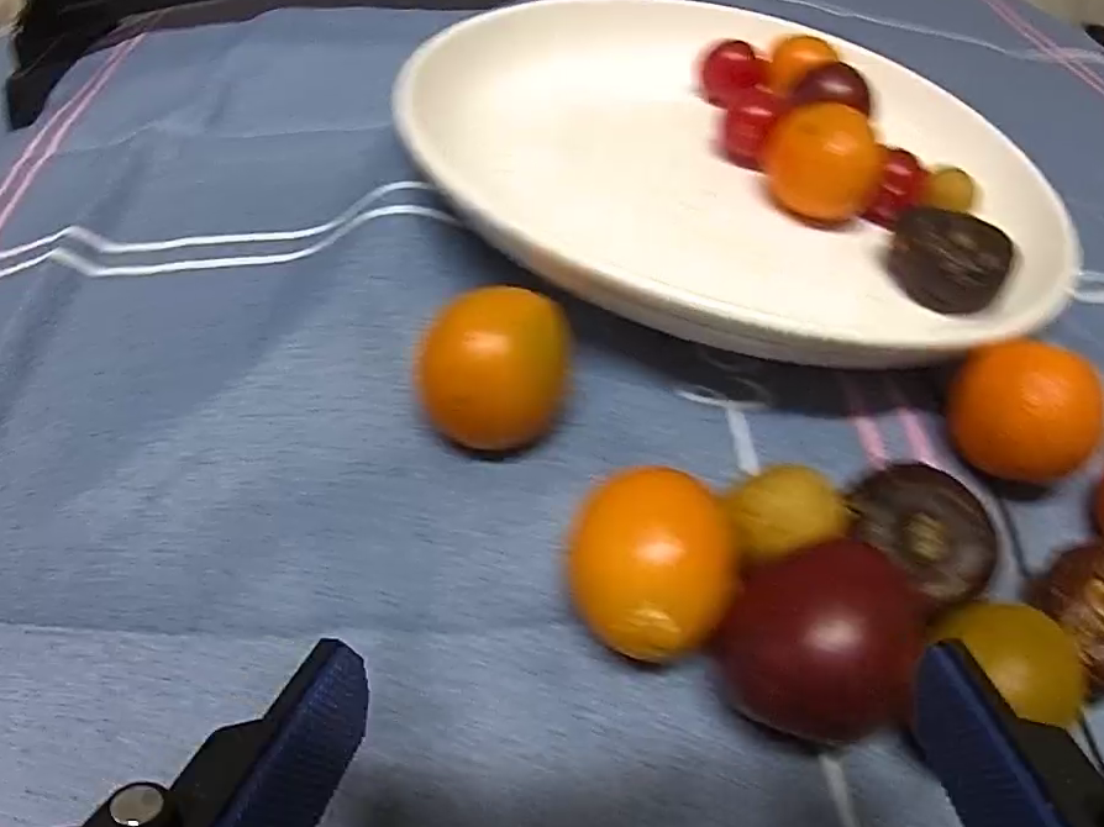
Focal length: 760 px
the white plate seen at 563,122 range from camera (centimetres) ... 28.0
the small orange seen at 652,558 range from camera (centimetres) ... 14.0
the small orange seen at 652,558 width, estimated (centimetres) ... 3.3
